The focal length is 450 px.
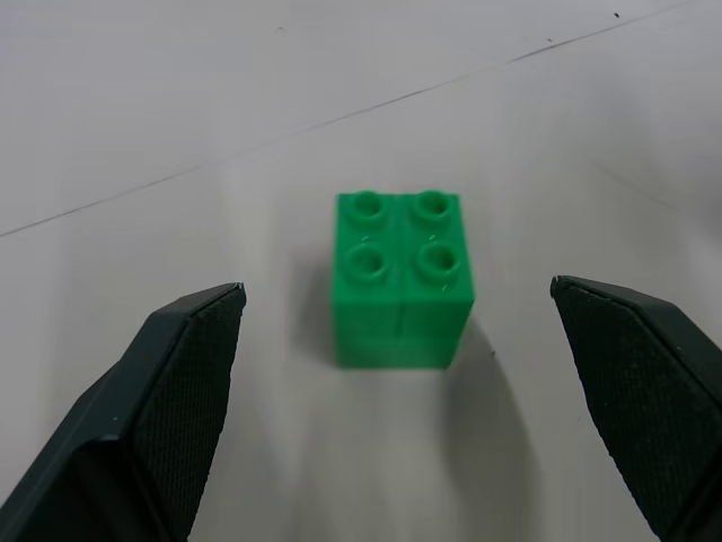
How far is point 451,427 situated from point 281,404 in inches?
1.66

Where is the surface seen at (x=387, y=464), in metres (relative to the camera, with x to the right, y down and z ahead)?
(0.006, 0.045, 0.104)

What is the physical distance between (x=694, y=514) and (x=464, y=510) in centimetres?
4.9

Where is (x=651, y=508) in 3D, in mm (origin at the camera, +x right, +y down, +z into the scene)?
(44, 36, 67)

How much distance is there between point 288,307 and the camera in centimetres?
12.5

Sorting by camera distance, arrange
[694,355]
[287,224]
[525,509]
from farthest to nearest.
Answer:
[287,224]
[525,509]
[694,355]

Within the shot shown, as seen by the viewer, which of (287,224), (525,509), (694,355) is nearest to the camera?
(694,355)

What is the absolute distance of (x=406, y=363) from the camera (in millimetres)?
112

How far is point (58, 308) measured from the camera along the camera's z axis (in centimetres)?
12.8

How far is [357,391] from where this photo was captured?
0.113m

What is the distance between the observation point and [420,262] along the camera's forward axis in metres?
0.092

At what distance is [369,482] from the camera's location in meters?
0.102

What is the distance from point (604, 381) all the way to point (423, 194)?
0.053 meters

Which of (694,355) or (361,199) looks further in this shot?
(361,199)

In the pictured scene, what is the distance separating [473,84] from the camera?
0.609ft

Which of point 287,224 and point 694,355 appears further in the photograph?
point 287,224

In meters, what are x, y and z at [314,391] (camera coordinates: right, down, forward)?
(-0.012, 0.030, 0.113)

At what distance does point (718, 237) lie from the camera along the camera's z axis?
142 millimetres

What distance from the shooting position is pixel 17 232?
143 mm

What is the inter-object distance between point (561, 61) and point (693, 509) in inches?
7.50

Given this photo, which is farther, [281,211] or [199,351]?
[281,211]

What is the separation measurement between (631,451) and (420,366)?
5.1 centimetres

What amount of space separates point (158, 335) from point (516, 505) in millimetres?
84
